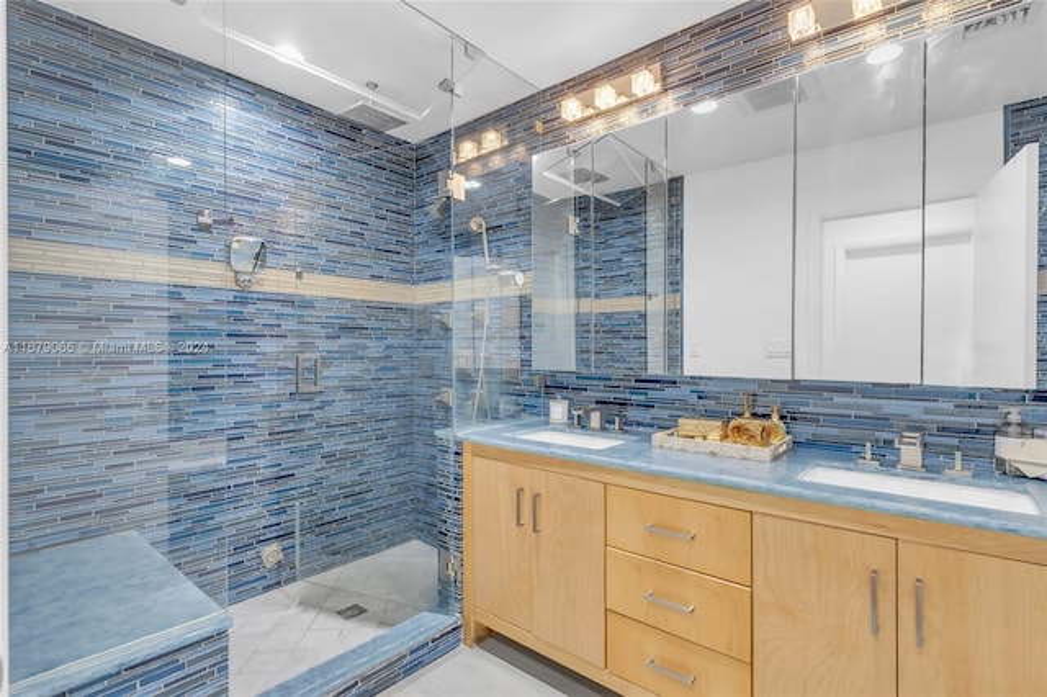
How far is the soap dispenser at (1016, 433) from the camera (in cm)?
152.5
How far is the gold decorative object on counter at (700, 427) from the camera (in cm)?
201.8
